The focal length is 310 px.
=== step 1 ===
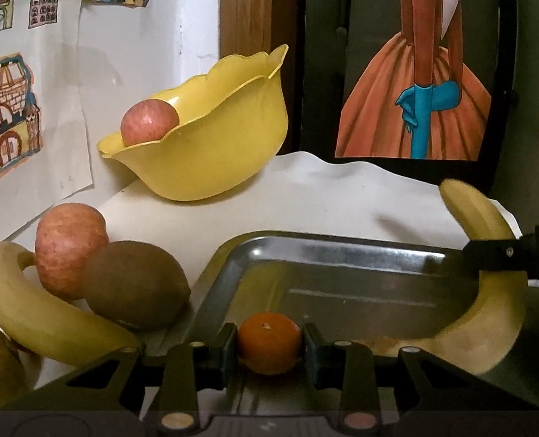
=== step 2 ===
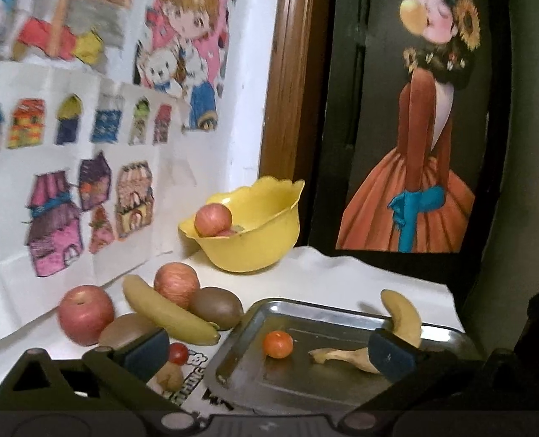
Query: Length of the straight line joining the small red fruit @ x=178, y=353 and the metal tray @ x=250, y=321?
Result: 10.6 centimeters.
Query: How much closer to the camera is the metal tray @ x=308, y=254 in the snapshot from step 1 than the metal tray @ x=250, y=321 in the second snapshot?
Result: 13.7 centimeters.
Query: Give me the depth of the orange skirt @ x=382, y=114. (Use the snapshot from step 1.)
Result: 71.7 centimeters.
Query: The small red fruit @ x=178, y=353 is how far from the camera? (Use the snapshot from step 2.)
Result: 28.2 centimeters.
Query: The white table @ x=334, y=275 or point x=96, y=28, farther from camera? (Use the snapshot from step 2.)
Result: The white table @ x=334, y=275.
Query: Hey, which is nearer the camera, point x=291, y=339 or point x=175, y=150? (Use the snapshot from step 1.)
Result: Point x=291, y=339.
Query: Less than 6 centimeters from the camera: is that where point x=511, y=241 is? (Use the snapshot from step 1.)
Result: No.
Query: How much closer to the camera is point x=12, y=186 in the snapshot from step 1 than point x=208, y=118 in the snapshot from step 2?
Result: 35.9 centimeters.
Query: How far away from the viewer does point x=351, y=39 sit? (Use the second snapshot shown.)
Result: 77.6 centimeters.
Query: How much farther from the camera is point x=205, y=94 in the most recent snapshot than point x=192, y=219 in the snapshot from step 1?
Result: 23.9 centimeters.
